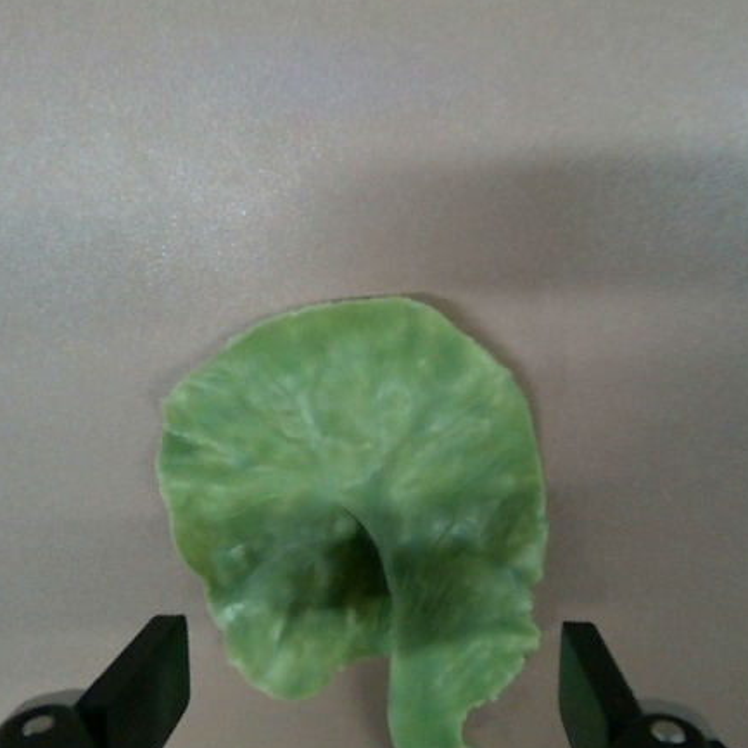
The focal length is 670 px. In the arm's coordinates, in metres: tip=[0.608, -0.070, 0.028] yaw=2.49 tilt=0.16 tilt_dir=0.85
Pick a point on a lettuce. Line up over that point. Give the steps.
Lettuce: at (361, 517)
Spot straight below the gripper: (382, 591)
Error right in the picture ≈ -0.005 m
Error up in the picture ≈ 0.025 m
Picture right, in the arm's axes = (cos(yaw), sin(yaw)) = (cos(2.49), sin(2.49)) = (-0.795, 0.606)
Picture up, in the arm's axes = (-sin(yaw), cos(yaw)) = (-0.606, -0.795)
Move = error right × picture right + error up × picture up = -0.005 × (-0.795, 0.606) + 0.025 × (-0.606, -0.795) = (-0.011, -0.023) m
Target = tip + move = (0.608, -0.070) + (-0.011, -0.023) = (0.597, -0.093) m
Distance to move = √((-0.011)² + (-0.023)²) = 0.025 m
Lined up before the move (within 0.02 m)? 0.025 ≥ 0.02, so no
